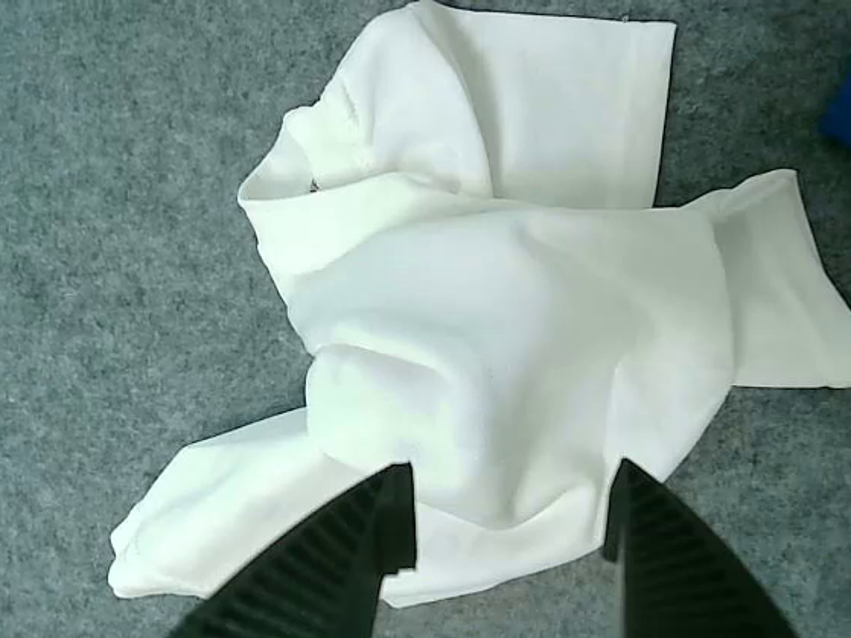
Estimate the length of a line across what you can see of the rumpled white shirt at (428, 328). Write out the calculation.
Real size: about 18.6 cm
Endpoints: (304, 107), (560, 564)
Size in pixels = sqrt((560 - 304)^2 + (564 - 107)^2) = 524 px
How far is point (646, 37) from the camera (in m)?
0.236
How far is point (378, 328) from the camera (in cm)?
19.4
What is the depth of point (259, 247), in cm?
25.6
